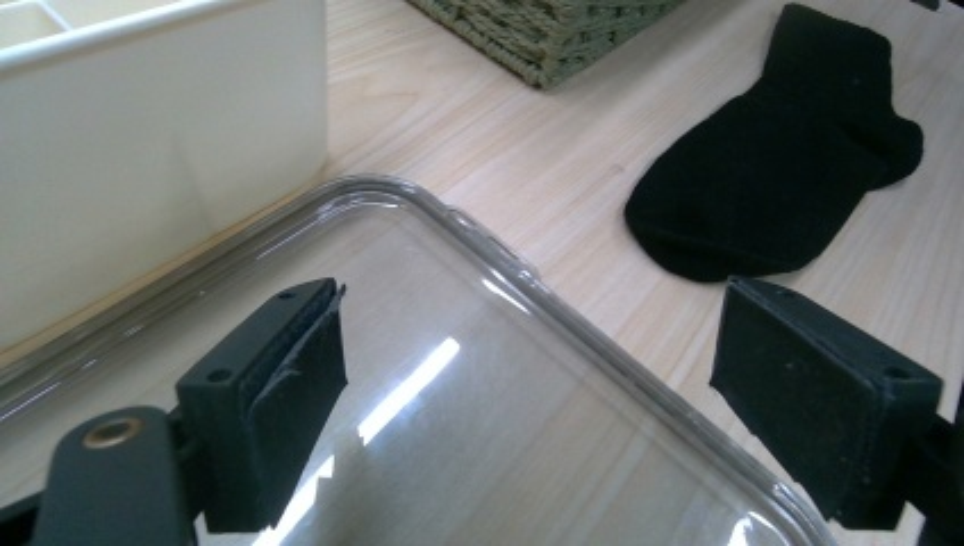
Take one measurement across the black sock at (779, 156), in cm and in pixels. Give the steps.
Actual span ≈ 7.6 cm
Edges: (722, 109), (849, 215)
Apparent span = sqrt((849 - 722)^2 + (215 - 109)^2) = 165 px
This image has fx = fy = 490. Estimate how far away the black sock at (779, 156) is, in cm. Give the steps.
Depth = focal length * actual span / apparent span = 490 * 7.6 / 165 = 22.6 cm
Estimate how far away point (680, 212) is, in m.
0.20
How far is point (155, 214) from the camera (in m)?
0.13
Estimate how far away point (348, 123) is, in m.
0.20
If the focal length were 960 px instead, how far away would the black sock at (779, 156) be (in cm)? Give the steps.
Depth = focal length * actual span / apparent span = 960 * 7.6 / 165 = 44.2 cm
